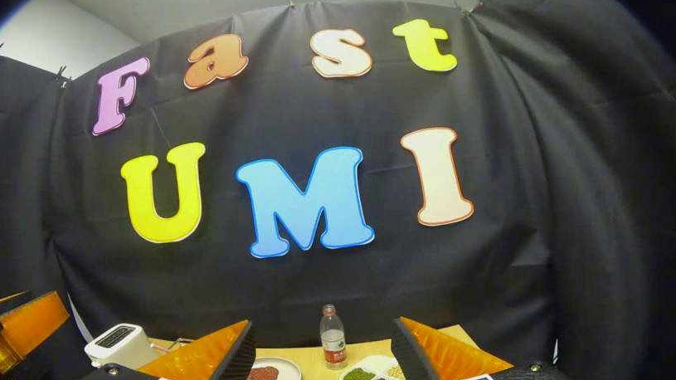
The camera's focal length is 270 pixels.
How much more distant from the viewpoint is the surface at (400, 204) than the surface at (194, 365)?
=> 62.1cm
